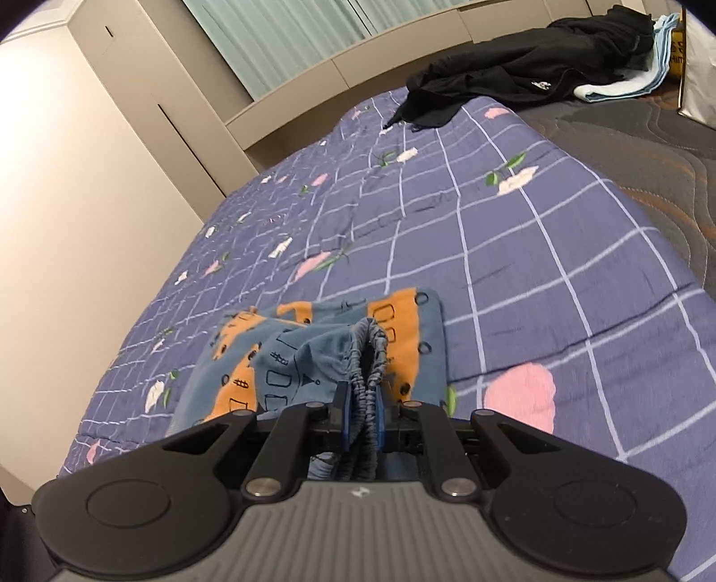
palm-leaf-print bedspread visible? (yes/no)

No

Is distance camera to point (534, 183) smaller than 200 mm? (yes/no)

No

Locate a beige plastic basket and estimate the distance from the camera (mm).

This photo doesn't show any beige plastic basket.

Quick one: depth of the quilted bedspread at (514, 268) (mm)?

219 mm.

